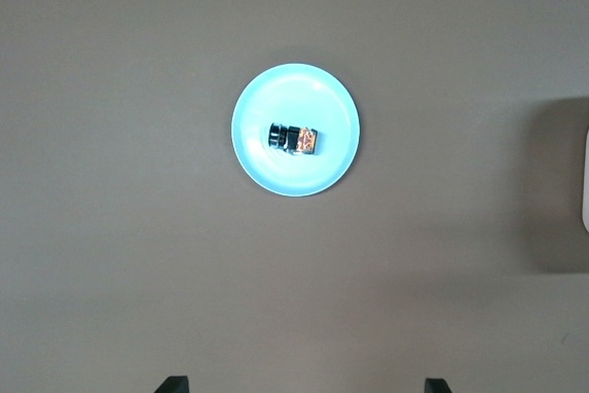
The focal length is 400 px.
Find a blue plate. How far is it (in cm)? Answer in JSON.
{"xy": [293, 95], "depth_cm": 57.3}
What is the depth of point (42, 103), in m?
0.60
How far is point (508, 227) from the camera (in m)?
0.60
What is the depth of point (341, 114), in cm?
57.3
